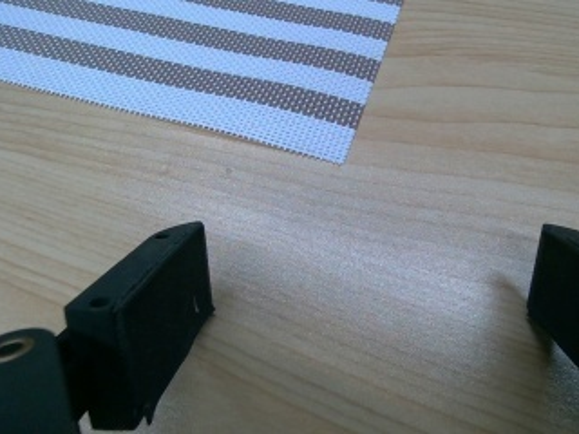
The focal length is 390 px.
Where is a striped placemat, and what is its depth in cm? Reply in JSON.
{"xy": [256, 69], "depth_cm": 14.2}
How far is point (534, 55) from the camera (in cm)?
14.7
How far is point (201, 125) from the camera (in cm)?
13.0
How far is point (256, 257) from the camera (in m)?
0.108
